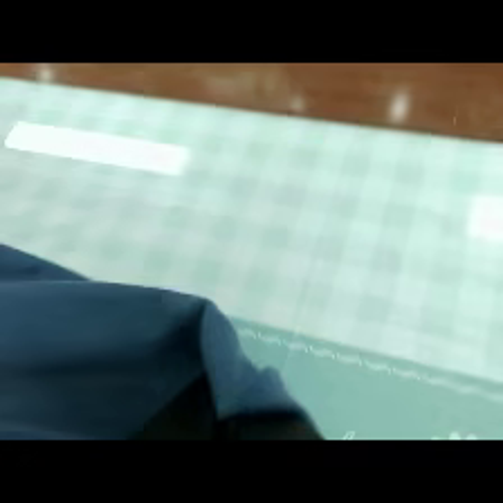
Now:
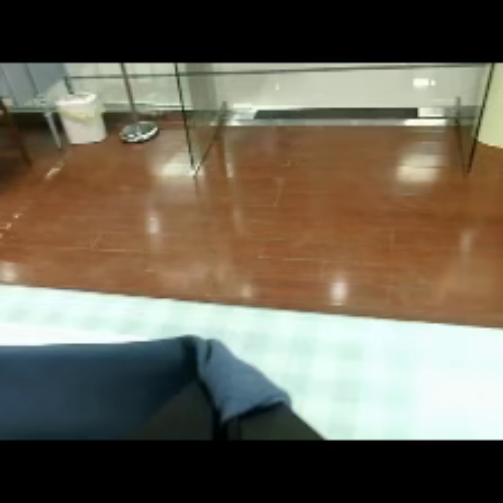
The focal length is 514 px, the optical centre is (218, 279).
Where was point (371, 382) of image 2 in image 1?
[424, 209]
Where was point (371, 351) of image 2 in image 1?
[430, 175]
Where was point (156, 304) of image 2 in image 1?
[197, 113]
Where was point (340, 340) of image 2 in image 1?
[396, 161]
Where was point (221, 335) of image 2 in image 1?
[266, 151]
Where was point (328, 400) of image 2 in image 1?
[375, 225]
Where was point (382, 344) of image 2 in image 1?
[444, 168]
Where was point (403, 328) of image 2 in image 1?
[470, 151]
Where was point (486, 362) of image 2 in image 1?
out of view
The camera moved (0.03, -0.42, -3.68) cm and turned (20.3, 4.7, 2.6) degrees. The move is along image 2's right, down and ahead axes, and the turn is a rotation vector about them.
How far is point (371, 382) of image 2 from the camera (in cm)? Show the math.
In image 1: (424, 209)
Lens distortion: small
Without the rotation = (424, 209) rotated by (-20.3, -4.7, -2.6) degrees = (379, 384)
Shift in x = 379 - 371 = 8 px, too small to triangulate
Depth by eye ≈ 78.1 cm
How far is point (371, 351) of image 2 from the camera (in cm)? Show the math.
In image 1: (430, 175)
Lens distortion: small
Without the rotation = (430, 175) rotated by (-20.3, -4.7, -2.6) degrees = (379, 351)
Shift in x = 379 - 371 = 8 px, too small to triangulate
Depth by eye ≈ 82.3 cm
